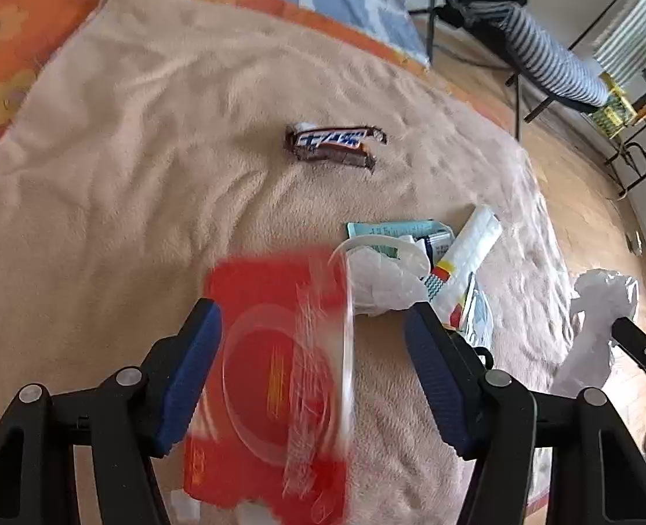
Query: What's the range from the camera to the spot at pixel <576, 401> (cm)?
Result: About 6.8 cm
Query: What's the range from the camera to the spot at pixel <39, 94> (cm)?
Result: About 18.4 cm
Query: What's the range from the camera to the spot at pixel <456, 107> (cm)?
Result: About 44.6 cm
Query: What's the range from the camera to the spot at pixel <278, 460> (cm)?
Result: About 12.9 cm
